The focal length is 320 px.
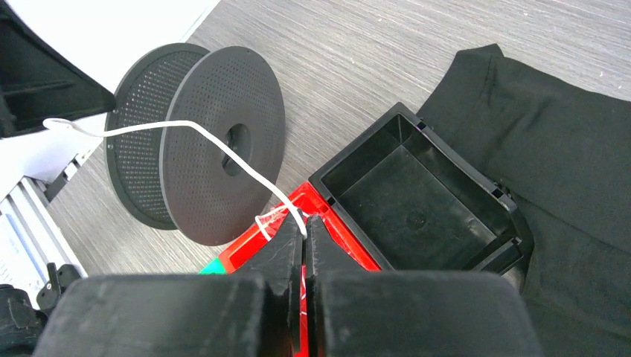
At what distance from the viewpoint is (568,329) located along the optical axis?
282mm

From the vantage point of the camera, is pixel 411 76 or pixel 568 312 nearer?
pixel 568 312

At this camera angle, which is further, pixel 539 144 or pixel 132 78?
pixel 539 144

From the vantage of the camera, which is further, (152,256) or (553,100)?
(152,256)

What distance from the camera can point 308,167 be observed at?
413 mm

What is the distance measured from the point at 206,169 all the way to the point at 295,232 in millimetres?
195

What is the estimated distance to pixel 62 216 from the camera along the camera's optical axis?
51.9 cm

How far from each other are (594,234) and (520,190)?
2.66 inches

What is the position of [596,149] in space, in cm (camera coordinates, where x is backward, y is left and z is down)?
(-31.2, -27.9, -3.3)

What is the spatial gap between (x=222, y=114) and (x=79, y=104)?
108 millimetres

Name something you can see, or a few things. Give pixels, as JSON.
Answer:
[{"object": "white cable", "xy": [186, 123]}]

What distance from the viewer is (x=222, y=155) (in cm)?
30.8

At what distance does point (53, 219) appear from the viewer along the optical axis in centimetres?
52.4

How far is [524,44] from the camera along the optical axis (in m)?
0.374

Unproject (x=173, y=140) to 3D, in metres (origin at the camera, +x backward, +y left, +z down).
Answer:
(-0.246, 0.106, -0.032)

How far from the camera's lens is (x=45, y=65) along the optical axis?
0.648 ft

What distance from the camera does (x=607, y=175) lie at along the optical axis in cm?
29.9

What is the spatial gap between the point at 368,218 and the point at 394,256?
0.051m
